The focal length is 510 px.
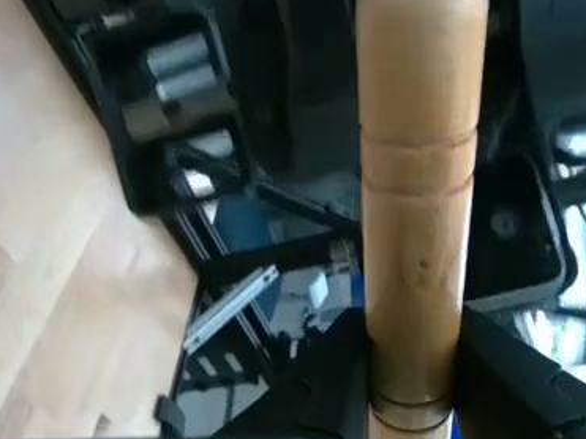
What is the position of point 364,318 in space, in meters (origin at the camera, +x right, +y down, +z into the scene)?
(0.014, 0.019, 0.096)

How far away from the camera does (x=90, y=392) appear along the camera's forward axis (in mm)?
451

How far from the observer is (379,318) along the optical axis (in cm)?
8.8

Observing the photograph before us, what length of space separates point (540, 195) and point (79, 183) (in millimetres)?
456

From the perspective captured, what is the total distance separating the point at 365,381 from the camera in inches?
3.14

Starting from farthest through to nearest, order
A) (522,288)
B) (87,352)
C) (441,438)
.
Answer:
(87,352), (522,288), (441,438)

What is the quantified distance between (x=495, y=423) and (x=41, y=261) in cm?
43.1

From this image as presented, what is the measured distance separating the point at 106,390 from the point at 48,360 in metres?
0.07

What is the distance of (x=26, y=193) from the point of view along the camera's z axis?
435 millimetres

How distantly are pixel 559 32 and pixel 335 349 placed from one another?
0.267ft

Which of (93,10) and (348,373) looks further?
(93,10)

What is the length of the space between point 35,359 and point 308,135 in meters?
0.37

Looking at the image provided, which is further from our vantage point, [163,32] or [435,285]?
[163,32]

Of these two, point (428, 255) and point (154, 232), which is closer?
point (428, 255)

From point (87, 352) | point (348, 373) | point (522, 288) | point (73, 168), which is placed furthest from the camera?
point (73, 168)

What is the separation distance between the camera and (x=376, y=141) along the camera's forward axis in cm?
7.7

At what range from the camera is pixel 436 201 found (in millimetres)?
77

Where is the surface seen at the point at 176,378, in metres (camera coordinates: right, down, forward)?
(-0.129, 0.179, 0.588)

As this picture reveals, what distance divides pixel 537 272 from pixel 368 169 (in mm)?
79

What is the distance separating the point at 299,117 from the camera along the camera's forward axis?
116 millimetres

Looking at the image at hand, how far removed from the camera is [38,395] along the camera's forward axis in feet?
1.30

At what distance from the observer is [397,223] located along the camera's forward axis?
8.0 centimetres

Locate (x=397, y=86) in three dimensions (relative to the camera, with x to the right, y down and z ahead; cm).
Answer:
(1.5, -1.9, 7.1)
